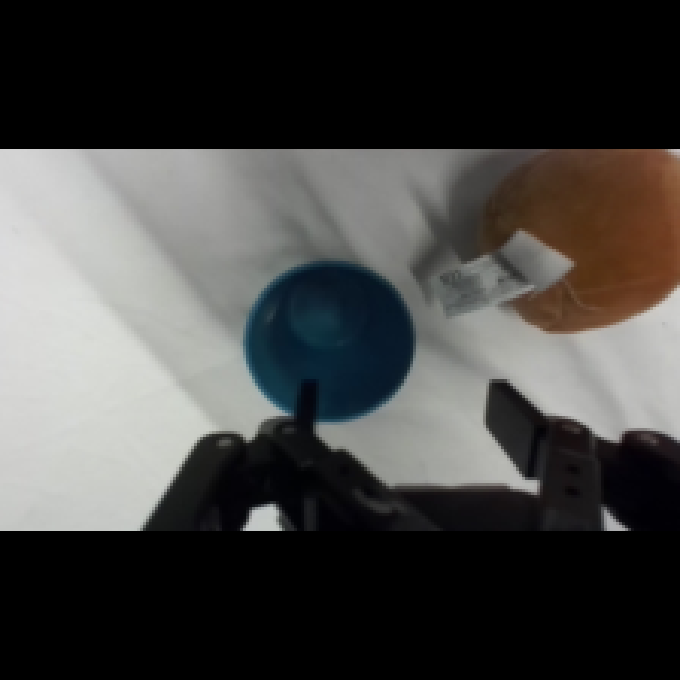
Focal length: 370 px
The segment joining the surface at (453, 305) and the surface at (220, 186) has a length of 156 mm.
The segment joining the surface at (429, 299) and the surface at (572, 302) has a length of 88 mm.
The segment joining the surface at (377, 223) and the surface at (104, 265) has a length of 177 mm.
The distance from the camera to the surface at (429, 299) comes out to 247 mm.
